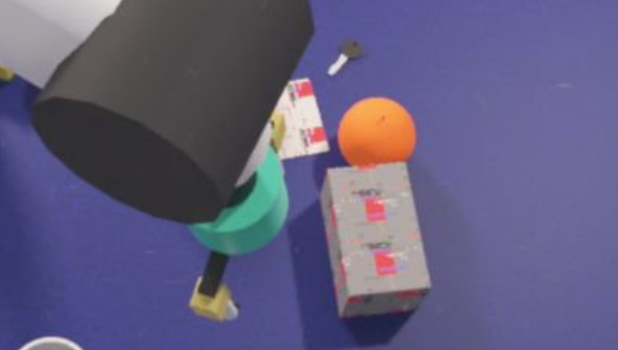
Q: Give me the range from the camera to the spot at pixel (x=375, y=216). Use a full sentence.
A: Looking through the camera, the spot at pixel (x=375, y=216) is about 89.3 centimetres away.
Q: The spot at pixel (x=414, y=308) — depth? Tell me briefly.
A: The depth of the spot at pixel (x=414, y=308) is 92.0 centimetres.
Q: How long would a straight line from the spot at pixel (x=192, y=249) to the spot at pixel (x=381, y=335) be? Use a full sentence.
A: The actual distance between the spot at pixel (x=192, y=249) and the spot at pixel (x=381, y=335) is close to 19.8 centimetres.
